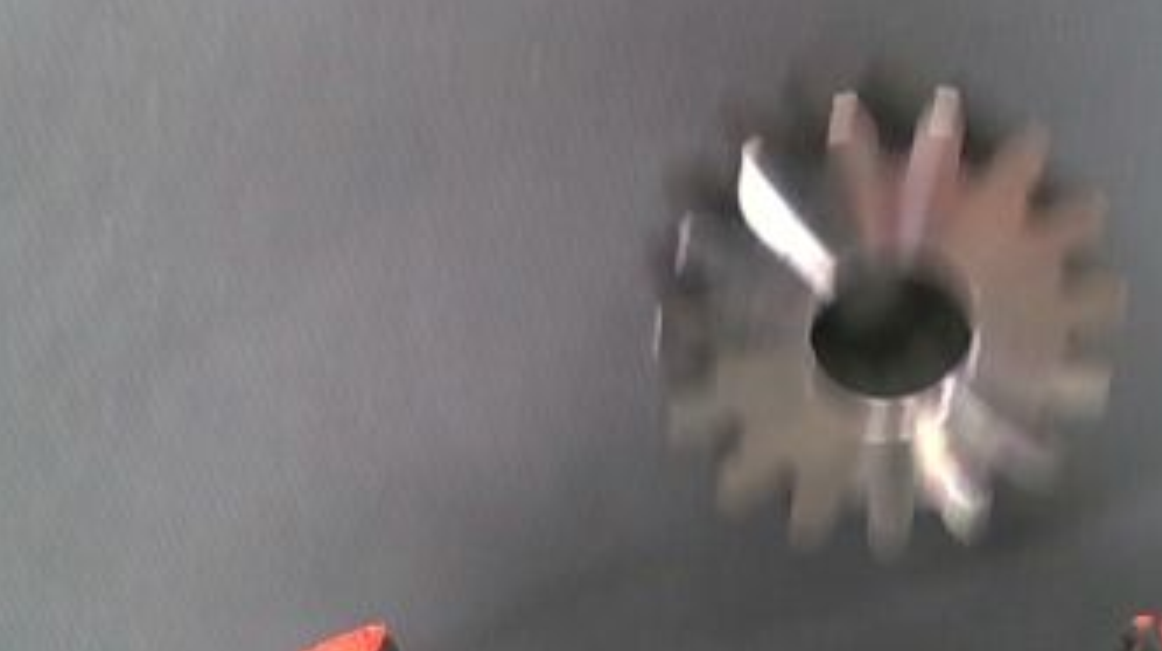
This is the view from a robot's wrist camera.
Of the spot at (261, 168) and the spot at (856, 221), the spot at (261, 168) is lower.
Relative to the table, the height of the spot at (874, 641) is 0.0 inches.
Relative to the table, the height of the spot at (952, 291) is 0.8 inches.
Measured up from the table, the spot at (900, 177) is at 0.8 inches.
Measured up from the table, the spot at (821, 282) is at 0.9 inches.
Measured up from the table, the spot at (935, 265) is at 0.9 inches.
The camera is 5.3 inches above the table.
